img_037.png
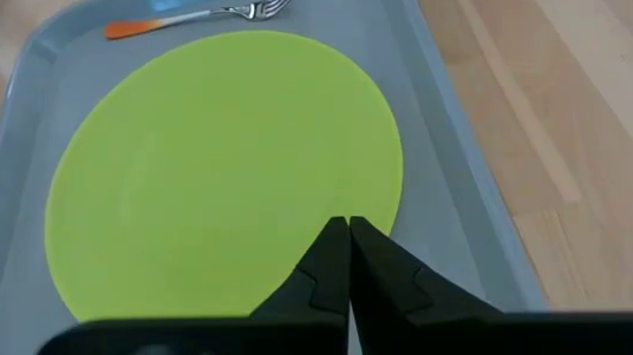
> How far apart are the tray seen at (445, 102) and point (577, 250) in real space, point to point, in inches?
4.7 in
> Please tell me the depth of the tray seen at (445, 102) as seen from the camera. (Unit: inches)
10.3 in
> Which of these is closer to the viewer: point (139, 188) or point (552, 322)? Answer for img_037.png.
point (552, 322)
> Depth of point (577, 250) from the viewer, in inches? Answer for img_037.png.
8.6 in
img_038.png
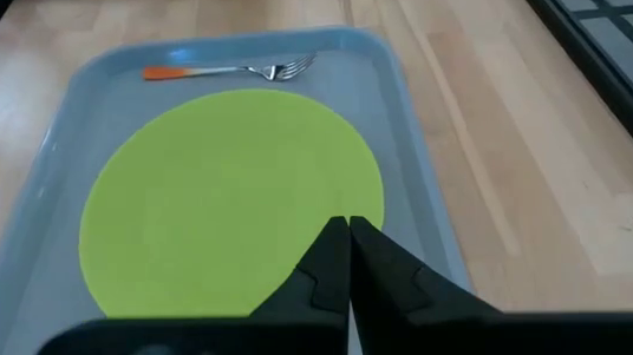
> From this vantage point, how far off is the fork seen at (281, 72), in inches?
17.0 in
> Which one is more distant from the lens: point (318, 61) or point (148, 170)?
point (318, 61)
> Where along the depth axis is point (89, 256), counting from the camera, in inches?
11.5 in
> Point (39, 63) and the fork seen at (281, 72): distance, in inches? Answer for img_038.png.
12.1 in
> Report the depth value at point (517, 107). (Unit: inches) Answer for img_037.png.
10.6 in
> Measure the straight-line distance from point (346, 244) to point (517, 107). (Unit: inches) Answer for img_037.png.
9.4 in
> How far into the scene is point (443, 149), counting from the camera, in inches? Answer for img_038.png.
14.2 in
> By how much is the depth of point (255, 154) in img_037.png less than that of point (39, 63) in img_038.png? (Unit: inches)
7.7 in
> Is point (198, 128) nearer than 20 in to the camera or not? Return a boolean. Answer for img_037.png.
true
